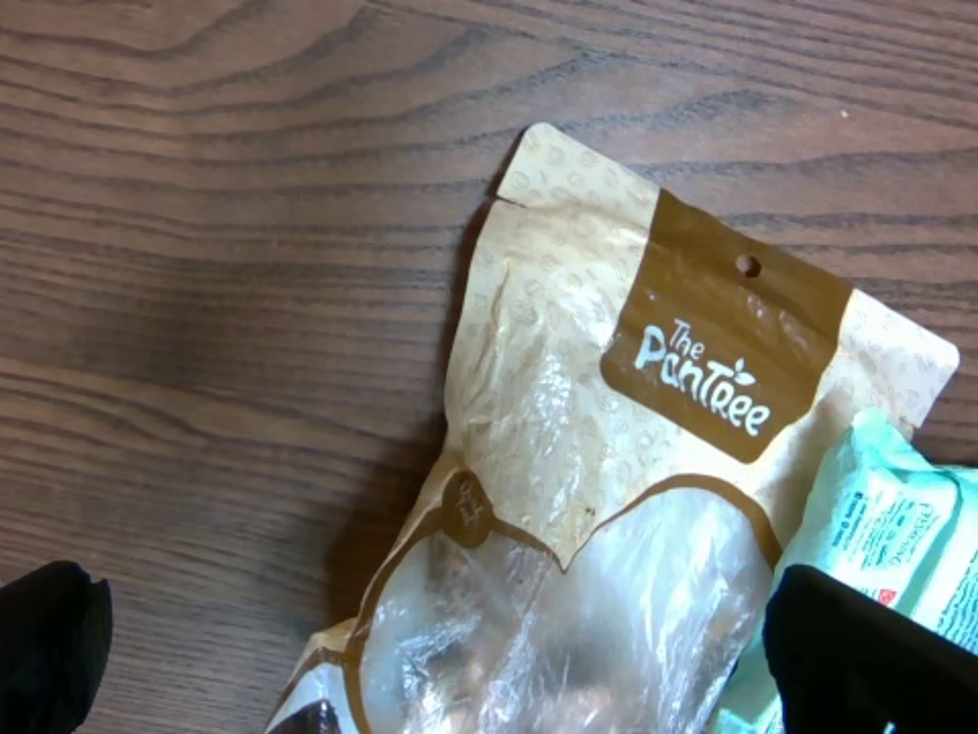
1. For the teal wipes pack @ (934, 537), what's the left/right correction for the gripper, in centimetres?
14.5 cm to the right.
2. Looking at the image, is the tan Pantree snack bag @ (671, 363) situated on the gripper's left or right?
Right.
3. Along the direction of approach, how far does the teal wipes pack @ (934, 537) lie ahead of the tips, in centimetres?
Roughly 7.2 cm.
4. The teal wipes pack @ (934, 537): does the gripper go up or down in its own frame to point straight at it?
Down.
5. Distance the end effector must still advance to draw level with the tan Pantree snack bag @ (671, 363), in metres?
Roughly 0.094 m.
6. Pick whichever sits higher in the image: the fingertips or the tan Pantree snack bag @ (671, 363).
The tan Pantree snack bag @ (671, 363).
